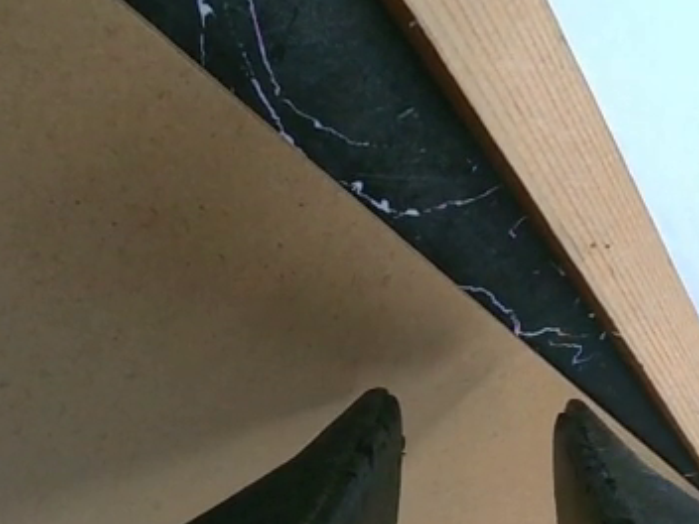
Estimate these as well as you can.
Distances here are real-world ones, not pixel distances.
From pixel [491, 352] to pixel [243, 393] it is 4.9 centimetres.
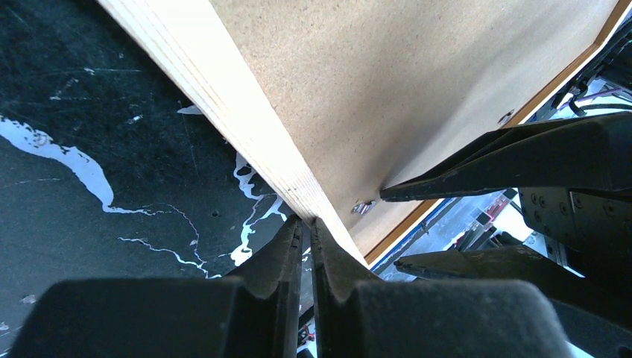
From pixel [254, 48] to pixel [401, 142] it is 11.3 centimetres.
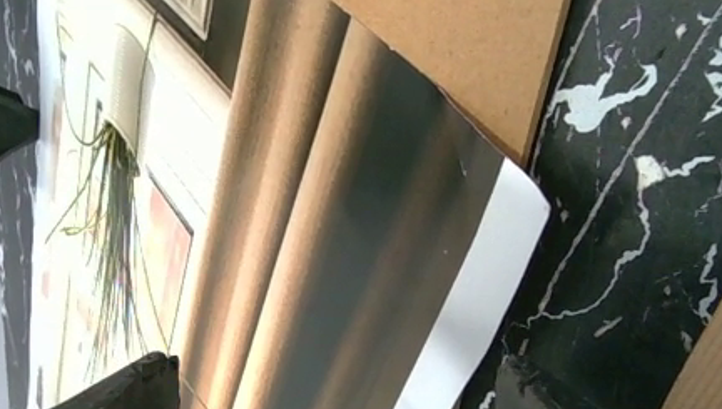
From pixel [692, 0] to pixel [14, 297] it is 51.3 centimetres.
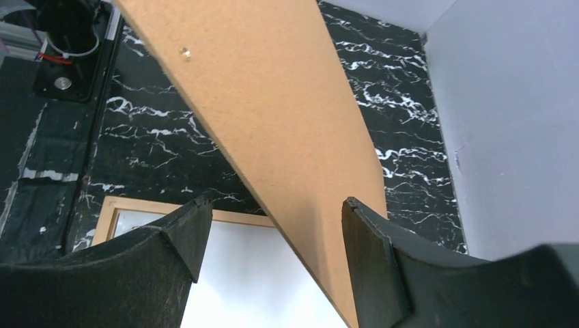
From pixel [524, 111] to pixel [117, 242] it is 71.6 centimetres.
